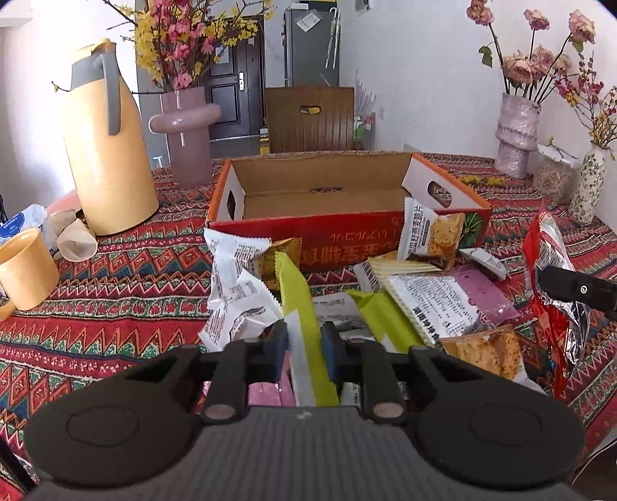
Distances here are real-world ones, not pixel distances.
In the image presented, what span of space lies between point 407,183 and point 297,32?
9.538 feet

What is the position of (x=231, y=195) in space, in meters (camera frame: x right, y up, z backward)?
(-0.102, 0.084, -0.382)

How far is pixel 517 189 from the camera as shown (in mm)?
566

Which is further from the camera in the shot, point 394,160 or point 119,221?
point 394,160

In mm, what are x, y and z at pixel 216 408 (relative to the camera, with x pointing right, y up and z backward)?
(-22, -37, -61)

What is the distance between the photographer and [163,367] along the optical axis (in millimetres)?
81

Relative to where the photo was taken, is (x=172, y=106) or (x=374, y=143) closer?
(x=172, y=106)

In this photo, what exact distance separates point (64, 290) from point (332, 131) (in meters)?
1.20

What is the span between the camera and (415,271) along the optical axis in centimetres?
24.6

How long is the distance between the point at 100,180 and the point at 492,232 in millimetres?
611

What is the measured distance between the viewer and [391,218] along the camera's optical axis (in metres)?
0.28

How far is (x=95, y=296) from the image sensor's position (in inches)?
10.81

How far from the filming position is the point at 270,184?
47.8 centimetres

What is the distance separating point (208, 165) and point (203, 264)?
0.31m

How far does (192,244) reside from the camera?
0.36 meters

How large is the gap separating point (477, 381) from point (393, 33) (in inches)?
80.34

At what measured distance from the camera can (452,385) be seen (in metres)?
0.07

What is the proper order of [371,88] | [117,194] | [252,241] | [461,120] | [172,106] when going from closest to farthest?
[252,241] → [117,194] → [172,106] → [461,120] → [371,88]

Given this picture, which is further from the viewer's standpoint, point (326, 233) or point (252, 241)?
point (326, 233)

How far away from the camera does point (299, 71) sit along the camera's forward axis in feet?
8.63

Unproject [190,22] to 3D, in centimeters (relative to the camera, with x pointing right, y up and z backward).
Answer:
(-18.0, 36.9, -31.3)

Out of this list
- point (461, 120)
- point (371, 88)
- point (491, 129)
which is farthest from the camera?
point (371, 88)

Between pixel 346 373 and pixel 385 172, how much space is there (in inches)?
18.14
